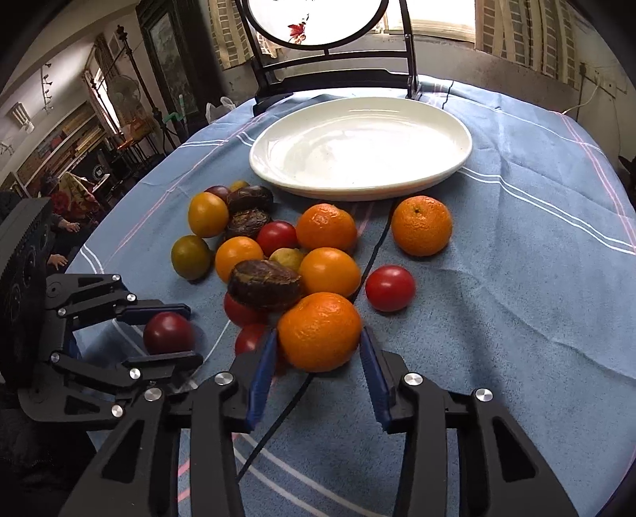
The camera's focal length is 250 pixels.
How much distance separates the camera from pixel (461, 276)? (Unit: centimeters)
14 centimeters
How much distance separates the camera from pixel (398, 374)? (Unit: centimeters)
8 centimeters
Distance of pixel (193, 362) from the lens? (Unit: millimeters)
136 millimeters
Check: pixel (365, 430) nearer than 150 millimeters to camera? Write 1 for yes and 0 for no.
1
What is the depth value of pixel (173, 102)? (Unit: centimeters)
127 centimeters
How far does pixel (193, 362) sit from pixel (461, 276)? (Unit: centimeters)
18 centimeters
